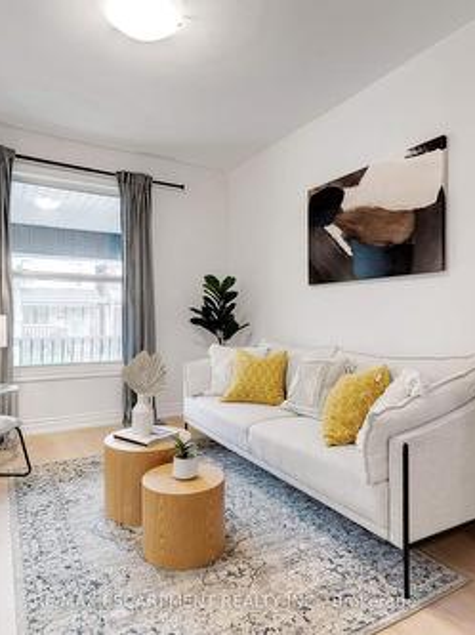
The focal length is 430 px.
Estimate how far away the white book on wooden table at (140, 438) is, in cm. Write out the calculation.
Endpoints: (112, 435), (180, 430)
True span ≈ 38.3 cm
Span in pixels = sqrt((180 - 112)^2 + (435 - 430)^2) = 68 px
Depth = focal length * true span / span in pixels = 430 * 38.3 / 68 = 242.2 cm
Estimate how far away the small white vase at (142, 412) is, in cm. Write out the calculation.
Endpoints: (142, 394), (142, 435)
True span ≈ 23.5 cm
Span in pixels = 435 - 394 = 41 px
Depth = focal length * true span / span in pixels = 430 * 23.5 / 41 = 246.5 cm
